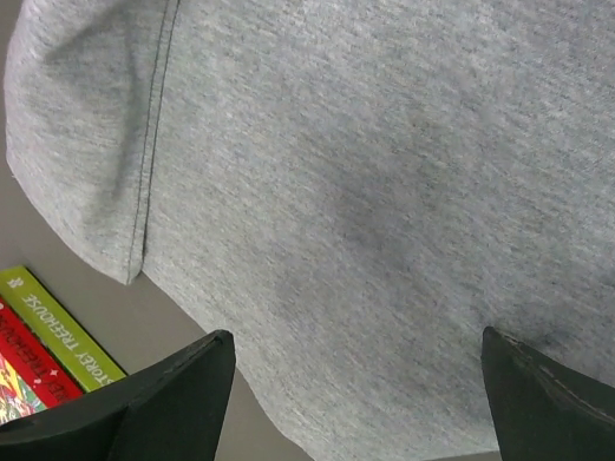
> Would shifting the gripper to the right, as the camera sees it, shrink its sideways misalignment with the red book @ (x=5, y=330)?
No.
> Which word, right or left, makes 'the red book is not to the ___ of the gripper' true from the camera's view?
Right.
